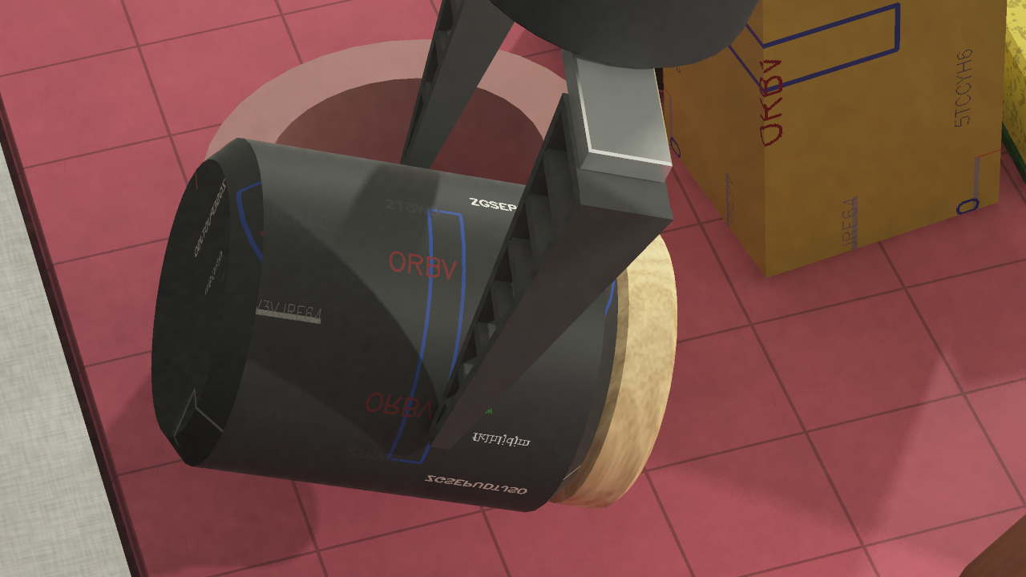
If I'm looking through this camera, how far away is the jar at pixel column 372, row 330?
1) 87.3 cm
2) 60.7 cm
1
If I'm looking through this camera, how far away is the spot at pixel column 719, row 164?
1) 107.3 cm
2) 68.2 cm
1
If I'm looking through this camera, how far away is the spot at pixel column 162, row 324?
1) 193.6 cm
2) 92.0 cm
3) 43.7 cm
2
